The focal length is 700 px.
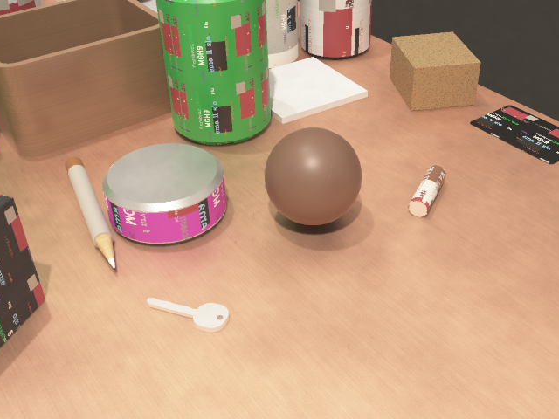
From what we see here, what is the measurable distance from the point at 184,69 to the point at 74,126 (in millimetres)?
113

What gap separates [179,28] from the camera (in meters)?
0.526

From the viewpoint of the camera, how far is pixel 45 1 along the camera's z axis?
2.906 ft

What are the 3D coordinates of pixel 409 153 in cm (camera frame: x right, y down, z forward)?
(10.6, -4.6, 56.6)

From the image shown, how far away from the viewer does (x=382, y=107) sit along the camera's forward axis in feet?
2.066

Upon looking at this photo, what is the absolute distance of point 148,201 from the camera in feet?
1.516

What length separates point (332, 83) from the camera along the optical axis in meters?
0.659

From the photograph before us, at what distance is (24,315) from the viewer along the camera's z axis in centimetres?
42.2

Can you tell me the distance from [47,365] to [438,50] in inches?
16.77

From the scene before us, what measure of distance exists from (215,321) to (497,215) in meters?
0.219

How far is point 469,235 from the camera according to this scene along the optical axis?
1.566 feet

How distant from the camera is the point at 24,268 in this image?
41.4 cm

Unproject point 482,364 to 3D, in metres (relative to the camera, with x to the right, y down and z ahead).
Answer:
(0.113, 0.086, 0.385)

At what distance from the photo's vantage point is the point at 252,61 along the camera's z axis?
1.804 ft

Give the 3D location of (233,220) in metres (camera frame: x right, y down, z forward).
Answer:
(-0.033, 0.008, 0.500)

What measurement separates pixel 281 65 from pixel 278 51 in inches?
0.60

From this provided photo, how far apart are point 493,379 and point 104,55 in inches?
15.39
